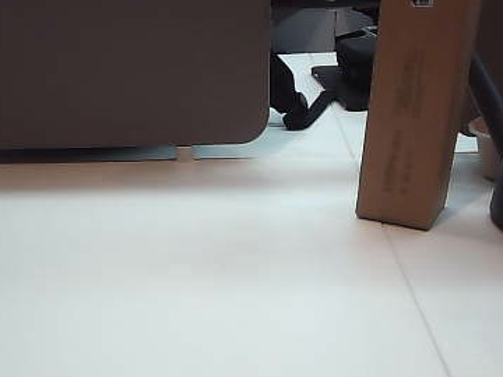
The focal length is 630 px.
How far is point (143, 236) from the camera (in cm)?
58.3
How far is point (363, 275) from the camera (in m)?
0.498
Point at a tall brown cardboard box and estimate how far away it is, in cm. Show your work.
Position in the image: (418, 87)
Edge pixels: (372, 75), (468, 86)
Apparent span = √((468 - 372)² + (86 - 75)²) = 97 px
True span ≈ 7.8 cm
Distance from the camera = focal length · true span / apparent span = 630 · 7.8 / 97 = 50.7 cm
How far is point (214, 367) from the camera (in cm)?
39.9
